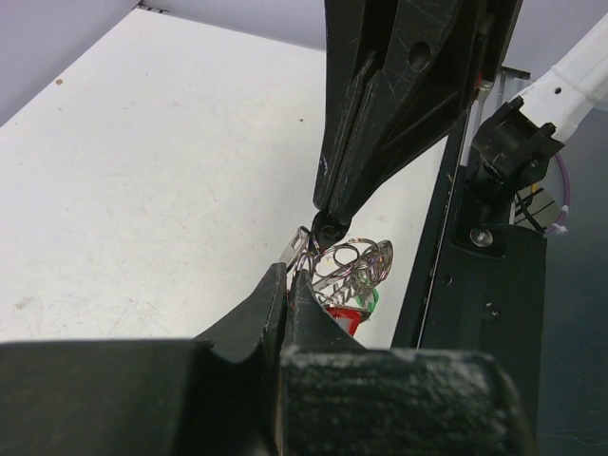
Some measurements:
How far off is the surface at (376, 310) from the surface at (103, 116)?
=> 546 mm
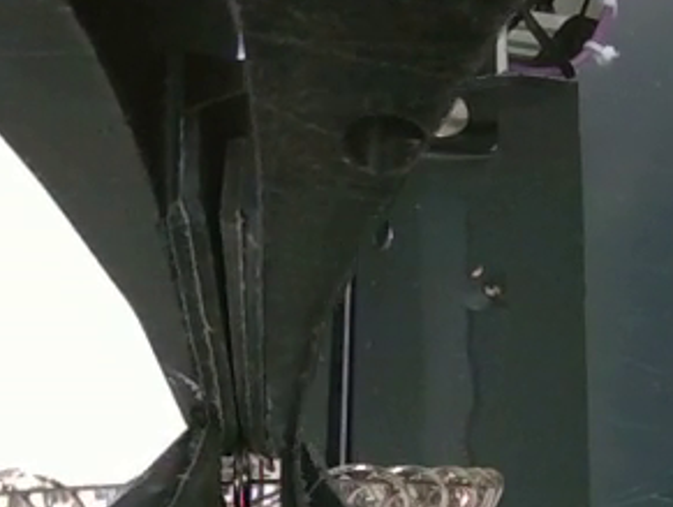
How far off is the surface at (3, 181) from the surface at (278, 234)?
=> 415 mm
